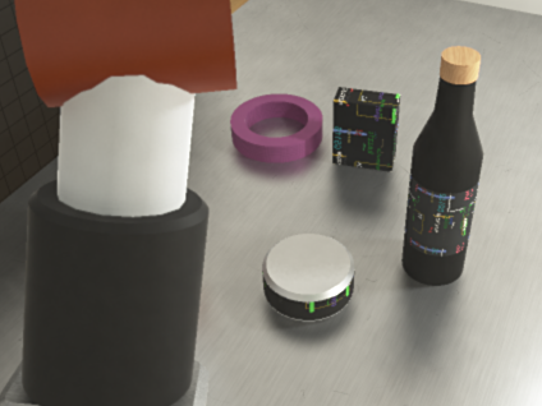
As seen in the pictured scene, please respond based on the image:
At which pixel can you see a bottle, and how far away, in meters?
(444,176), 0.594 meters

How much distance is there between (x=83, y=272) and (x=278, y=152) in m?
0.579

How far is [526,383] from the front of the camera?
59.6 cm

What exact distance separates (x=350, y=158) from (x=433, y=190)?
0.709ft

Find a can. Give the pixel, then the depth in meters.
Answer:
[308, 277], 0.649 meters

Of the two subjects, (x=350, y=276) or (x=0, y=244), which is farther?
(x=0, y=244)

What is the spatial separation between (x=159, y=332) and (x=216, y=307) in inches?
16.06

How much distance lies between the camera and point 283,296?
640 mm

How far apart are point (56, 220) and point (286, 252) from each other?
431mm

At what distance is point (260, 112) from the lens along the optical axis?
891 millimetres

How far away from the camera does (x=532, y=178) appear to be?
2.599ft

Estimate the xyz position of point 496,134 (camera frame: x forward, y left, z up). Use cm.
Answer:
(85.6, -27.2, 8.2)

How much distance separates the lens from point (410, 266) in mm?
681

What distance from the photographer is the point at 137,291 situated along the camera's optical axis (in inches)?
10.19

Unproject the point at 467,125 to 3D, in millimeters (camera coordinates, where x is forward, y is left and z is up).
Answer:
(577, -159, 63)

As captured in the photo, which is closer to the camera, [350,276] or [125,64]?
[125,64]

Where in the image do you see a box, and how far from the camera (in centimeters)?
[364,128], 78.1 centimeters

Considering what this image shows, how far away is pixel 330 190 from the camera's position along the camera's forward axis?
31.15 inches

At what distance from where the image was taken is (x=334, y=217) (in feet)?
2.488

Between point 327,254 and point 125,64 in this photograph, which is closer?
point 125,64
